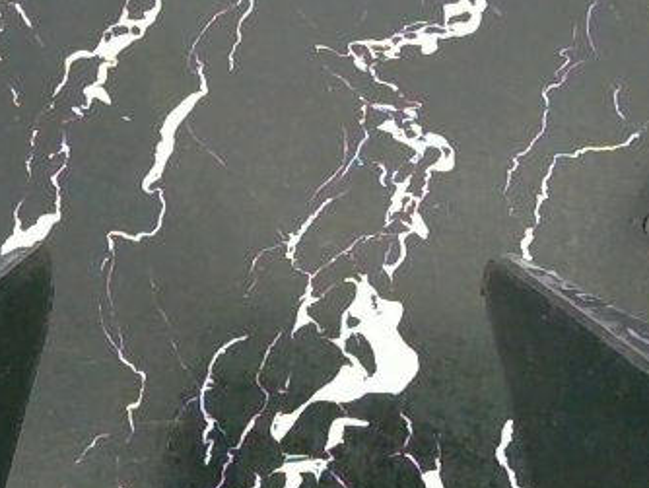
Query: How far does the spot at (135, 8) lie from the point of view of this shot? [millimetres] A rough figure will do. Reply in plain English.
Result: From the lens, the spot at (135, 8) is about 316mm away.
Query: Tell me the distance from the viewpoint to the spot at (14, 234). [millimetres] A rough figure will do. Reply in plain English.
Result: The spot at (14, 234) sits 261mm from the camera.
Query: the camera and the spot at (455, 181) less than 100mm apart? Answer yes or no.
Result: no
